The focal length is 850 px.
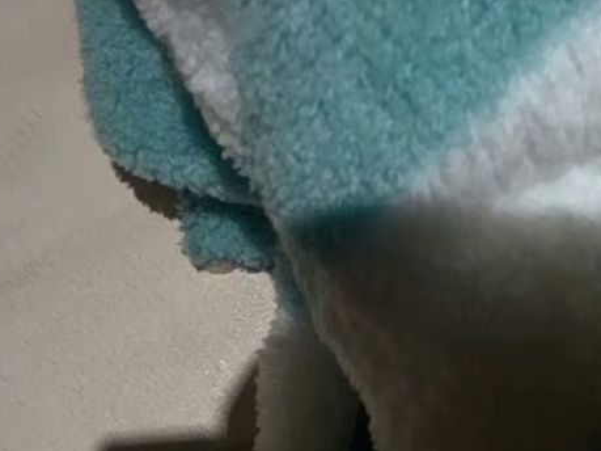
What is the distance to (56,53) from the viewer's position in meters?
0.135

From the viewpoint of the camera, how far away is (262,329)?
0.403 feet

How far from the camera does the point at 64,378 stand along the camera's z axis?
122 millimetres

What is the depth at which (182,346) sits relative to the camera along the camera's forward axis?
121 mm
